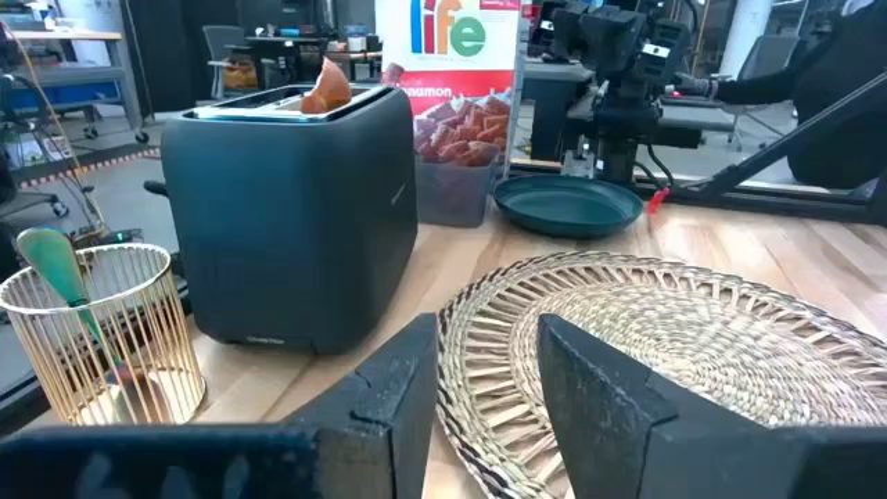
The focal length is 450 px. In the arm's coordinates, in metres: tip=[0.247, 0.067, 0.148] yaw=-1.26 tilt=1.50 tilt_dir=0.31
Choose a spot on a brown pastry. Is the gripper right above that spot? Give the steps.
Brown pastry: pixel (329, 85)
Spot straight below the gripper: below the picture
Error right in the picture ≈ -0.098 m
Error up in the picture ≈ 0.256 m
Picture right, in the arm's axes = (cos(yaw), sin(yaw)) = (cos(-1.26), sin(-1.26)) = (0.306, -0.952)
Picture up, in the arm's axes = (-sin(yaw), cos(yaw)) = (0.952, 0.306)
Move = error right × picture right + error up × picture up = -0.098 × (0.306, -0.952) + 0.256 × (0.952, 0.306) = (0.214, 0.172) m
Target = tip + move = (0.247, 0.067) + (0.214, 0.172) = (0.461, 0.239) m
Length of the move = √(0.214² + 0.172²) = 0.275 m
Lined up (within 0.02 m)? 0.275 ≥ 0.02, so no
